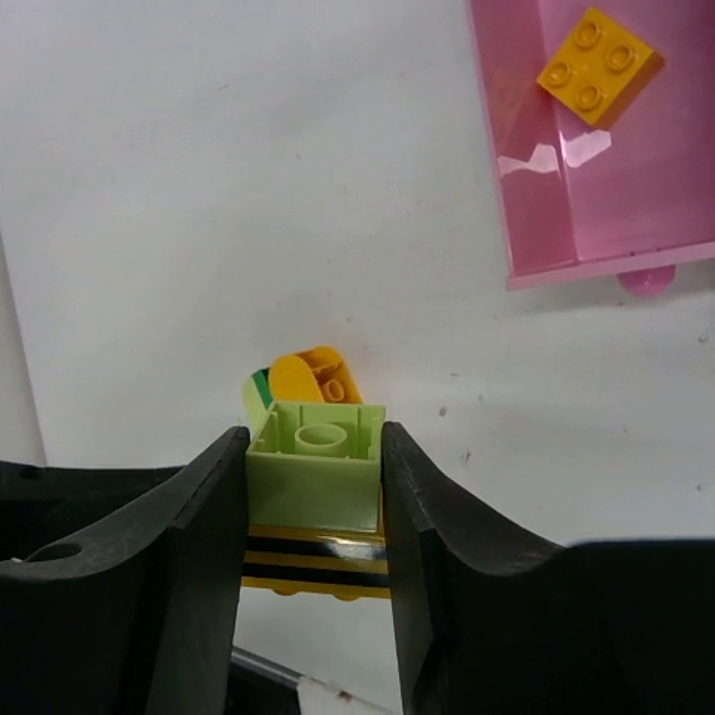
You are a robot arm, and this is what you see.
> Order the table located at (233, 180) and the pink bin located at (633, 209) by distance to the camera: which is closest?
pink bin
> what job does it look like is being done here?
it looks like toy bricks are being picked up and put into a pink bin.
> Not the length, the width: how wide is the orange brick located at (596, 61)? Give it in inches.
1.4
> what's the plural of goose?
the plural of goose is geese.
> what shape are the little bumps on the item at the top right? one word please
round
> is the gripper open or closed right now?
closed on something
